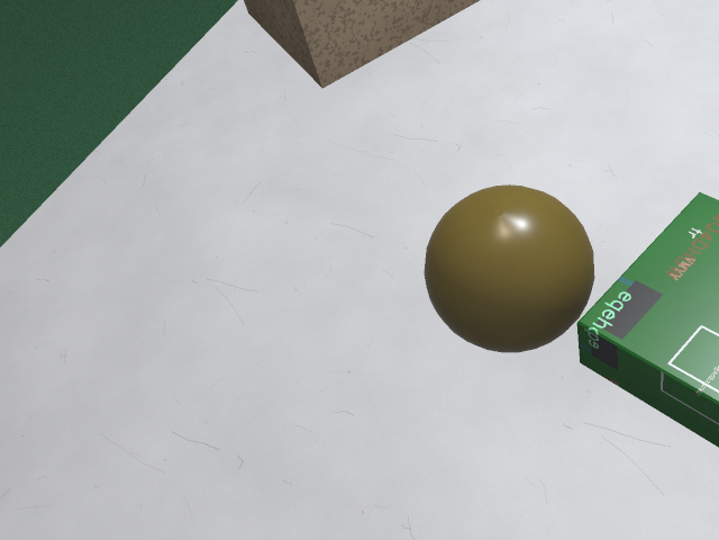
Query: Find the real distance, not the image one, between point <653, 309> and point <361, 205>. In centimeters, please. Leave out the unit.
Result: 16.3
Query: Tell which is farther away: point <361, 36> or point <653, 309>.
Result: point <361, 36>
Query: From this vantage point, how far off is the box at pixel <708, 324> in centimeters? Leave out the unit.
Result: 31.9
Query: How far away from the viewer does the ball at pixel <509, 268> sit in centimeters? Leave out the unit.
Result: 31.8
